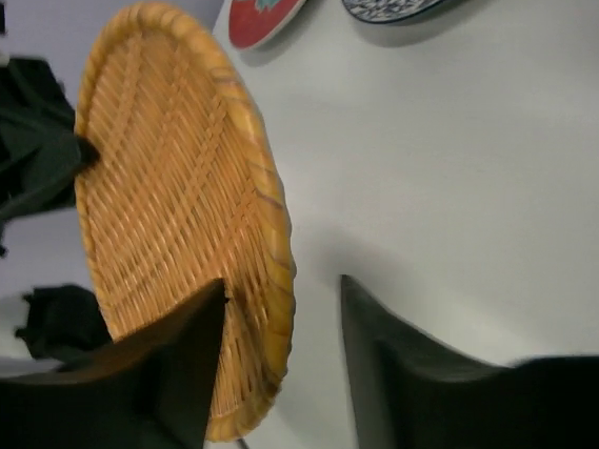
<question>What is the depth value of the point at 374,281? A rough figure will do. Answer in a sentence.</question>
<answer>The camera is 12 inches from the point at 374,281.</answer>
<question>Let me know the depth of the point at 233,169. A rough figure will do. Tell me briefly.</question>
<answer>Roughly 6 inches.</answer>
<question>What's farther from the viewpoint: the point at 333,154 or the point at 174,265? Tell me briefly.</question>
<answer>The point at 333,154.</answer>
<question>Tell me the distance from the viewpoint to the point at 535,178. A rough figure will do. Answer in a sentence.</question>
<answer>The point at 535,178 sits about 9 inches away.</answer>
